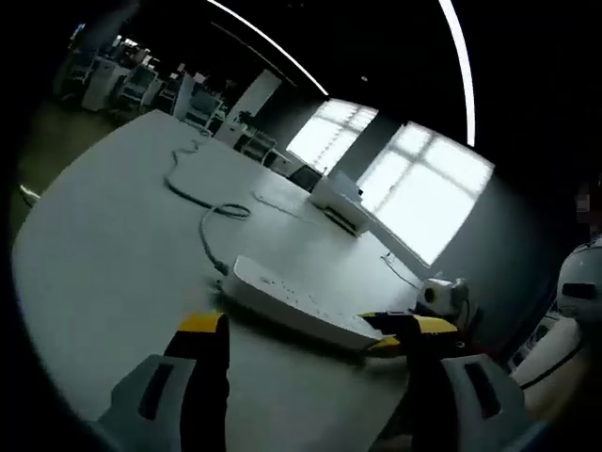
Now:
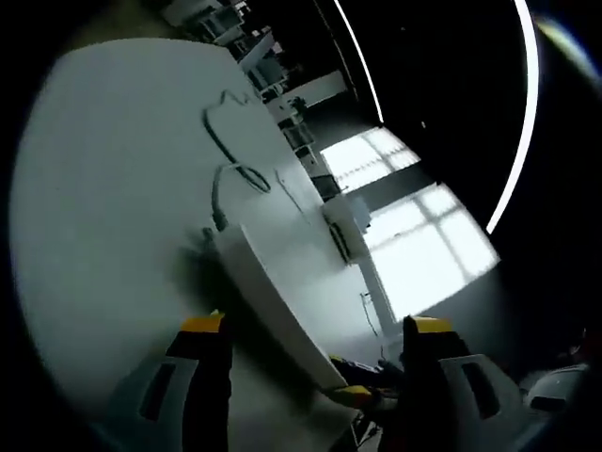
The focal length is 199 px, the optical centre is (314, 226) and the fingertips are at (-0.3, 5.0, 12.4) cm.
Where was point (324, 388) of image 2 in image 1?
[360, 349]
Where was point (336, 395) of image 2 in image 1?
[372, 352]
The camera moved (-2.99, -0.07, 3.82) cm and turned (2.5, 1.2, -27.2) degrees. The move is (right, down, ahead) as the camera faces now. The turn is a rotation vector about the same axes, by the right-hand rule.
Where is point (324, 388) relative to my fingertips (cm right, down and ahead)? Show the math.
Match in image 1: (360, 349)
Lens distortion: too large to triangulate
Estimated depth ≈ 17.4 cm
Right of the camera ≈ 1.3 cm
Down from the camera ≈ 18.9 cm
From the fingertips = (right, down, depth) - fingertips = (1.3, 18.9, 17.4) - (-0.3, 5.0, 12.4) = (1.6, 13.9, 5.0) cm
Would closing now pinch that exact spot? no
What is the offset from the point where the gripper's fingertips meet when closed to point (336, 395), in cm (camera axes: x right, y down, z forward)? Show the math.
Match in image 1: (372, 352)
Lens distortion: too large to triangulate
Estimated depth ≈ 16.8 cm
Right of the camera ≈ 2.6 cm
Down from the camera ≈ 19.9 cm
From the fingertips = (right, down, depth) - fingertips = (2.6, 19.9, 16.8) - (-0.3, 5.0, 12.4) = (2.9, 14.9, 4.4) cm
Would closing now pinch that exact spot? no
